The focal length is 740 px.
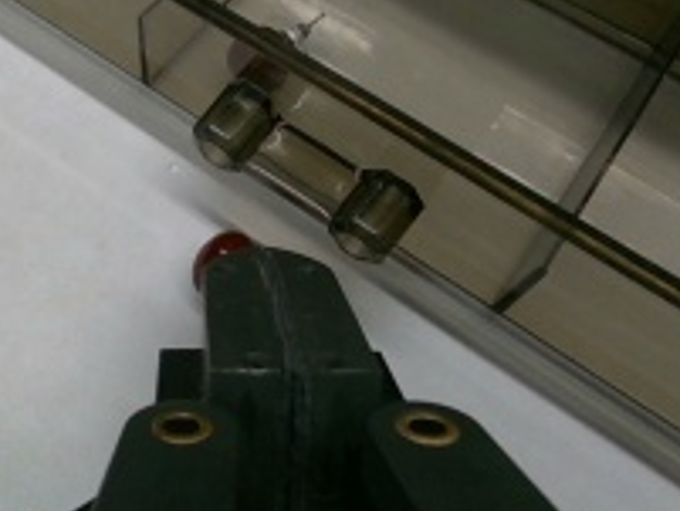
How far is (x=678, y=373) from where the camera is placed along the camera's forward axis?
0.109 metres

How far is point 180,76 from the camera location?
120mm

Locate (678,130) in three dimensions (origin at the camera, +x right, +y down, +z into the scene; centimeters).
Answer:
(6.1, -2.3, 14.8)

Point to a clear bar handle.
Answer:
[306, 174]

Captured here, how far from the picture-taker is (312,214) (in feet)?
0.394

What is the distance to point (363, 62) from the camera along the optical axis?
14.2 cm

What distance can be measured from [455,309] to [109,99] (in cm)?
7.0

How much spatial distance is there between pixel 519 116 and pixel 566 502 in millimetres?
68

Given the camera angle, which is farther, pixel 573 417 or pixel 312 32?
pixel 312 32

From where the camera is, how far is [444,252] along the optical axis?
0.118 metres

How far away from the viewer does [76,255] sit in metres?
0.114

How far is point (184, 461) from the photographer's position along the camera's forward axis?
0.061 m

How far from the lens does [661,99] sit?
0.495 ft

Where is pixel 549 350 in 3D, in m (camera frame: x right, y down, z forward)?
(0.032, 0.015, 0.124)

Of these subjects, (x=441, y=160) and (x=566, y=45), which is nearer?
(x=441, y=160)

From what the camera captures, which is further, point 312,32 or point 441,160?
point 312,32

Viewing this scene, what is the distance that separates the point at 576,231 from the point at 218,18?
0.181 feet

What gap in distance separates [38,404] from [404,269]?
6.2 centimetres
